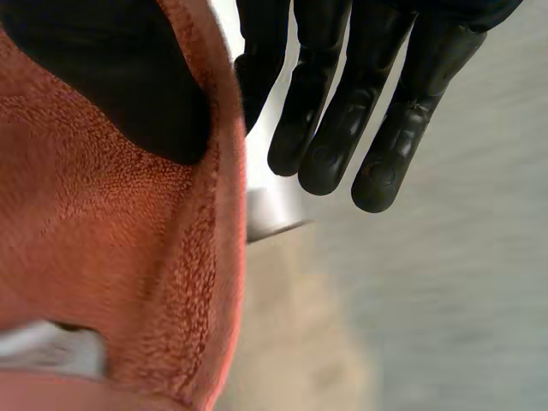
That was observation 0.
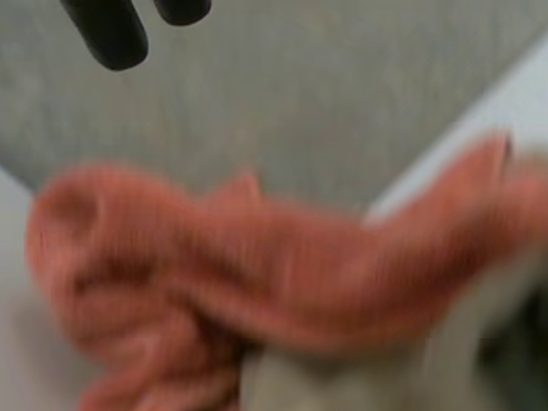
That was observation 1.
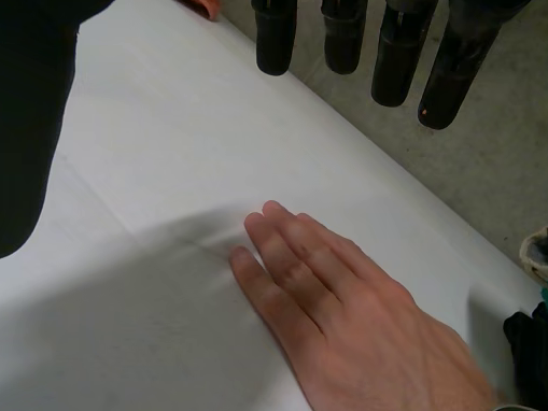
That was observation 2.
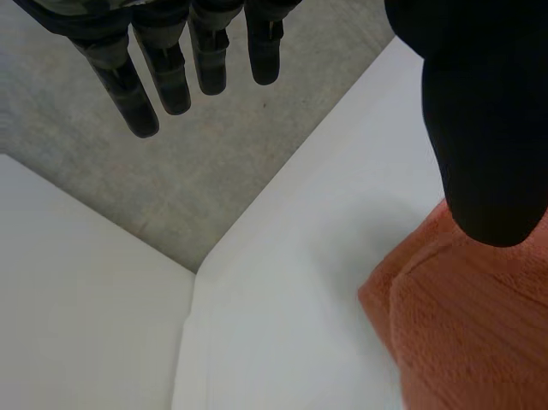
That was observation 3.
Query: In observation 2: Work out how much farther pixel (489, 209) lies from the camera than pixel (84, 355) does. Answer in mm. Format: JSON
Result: {"result_mm": 483}
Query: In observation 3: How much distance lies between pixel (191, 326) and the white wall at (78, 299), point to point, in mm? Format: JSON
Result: {"result_mm": 164}
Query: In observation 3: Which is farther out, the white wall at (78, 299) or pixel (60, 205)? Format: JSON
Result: {"result": "pixel (60, 205)"}
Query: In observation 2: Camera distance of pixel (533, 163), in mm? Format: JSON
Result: {"result_mm": 588}
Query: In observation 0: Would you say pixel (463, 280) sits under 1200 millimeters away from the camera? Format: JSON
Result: {"result": true}
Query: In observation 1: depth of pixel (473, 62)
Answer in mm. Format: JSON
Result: {"result_mm": 564}
